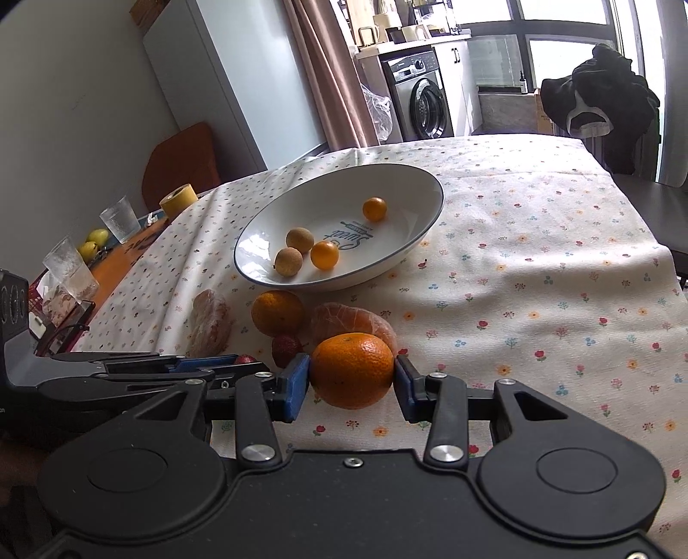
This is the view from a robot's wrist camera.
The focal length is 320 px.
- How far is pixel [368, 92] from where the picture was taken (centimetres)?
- around 130.4 centimetres
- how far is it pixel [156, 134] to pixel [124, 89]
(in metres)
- around 0.297 metres
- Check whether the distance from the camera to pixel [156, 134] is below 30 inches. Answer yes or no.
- no
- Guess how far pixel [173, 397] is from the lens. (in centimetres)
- around 7.7 centimetres
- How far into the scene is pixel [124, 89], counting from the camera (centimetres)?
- around 94.9 centimetres
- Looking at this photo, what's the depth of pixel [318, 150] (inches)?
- around 49.0 inches
